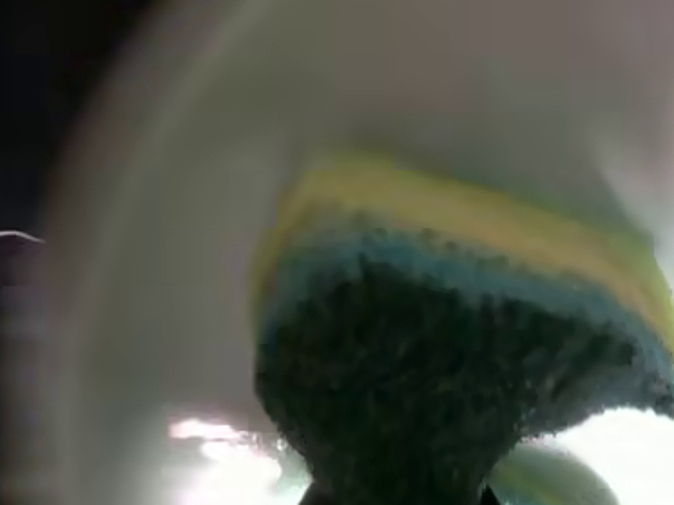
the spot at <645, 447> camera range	4 inches
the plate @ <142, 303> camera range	3 inches
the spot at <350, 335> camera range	3 inches
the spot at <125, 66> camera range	3 inches
